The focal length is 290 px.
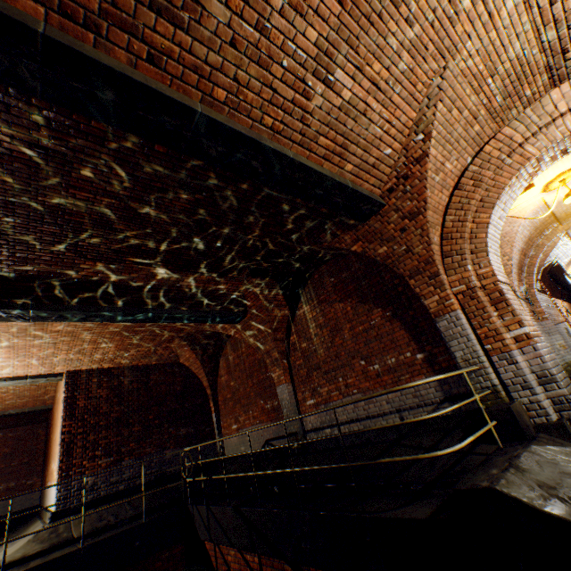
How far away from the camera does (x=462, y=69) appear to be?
375 cm

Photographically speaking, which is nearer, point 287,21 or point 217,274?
point 287,21

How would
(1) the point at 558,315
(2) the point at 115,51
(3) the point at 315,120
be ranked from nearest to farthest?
(2) the point at 115,51 → (3) the point at 315,120 → (1) the point at 558,315

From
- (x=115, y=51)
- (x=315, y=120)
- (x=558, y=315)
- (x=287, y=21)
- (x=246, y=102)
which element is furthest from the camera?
(x=558, y=315)

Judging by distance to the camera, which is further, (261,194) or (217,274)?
(217,274)

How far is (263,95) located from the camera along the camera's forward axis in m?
3.18

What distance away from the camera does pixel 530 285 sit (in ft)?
30.8

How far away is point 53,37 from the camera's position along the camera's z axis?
220 cm

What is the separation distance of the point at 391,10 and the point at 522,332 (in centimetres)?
467

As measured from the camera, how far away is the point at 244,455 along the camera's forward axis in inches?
377

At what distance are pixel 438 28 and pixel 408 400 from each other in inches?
227

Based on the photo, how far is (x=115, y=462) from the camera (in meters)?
8.86

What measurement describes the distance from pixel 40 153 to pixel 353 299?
602 cm

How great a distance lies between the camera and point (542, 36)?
3598 millimetres

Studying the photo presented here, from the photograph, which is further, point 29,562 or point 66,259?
point 29,562

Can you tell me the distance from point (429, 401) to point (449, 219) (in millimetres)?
3419

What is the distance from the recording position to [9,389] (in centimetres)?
1044

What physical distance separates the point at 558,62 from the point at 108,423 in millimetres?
13226

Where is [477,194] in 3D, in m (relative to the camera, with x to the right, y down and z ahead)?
(3.34, -1.57, 4.96)

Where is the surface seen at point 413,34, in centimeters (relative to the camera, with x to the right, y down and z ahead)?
(145, -284, 323)

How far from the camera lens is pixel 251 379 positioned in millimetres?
9867

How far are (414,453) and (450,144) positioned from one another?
5219mm

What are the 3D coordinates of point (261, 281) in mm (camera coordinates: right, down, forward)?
(-618, -105, 7465)
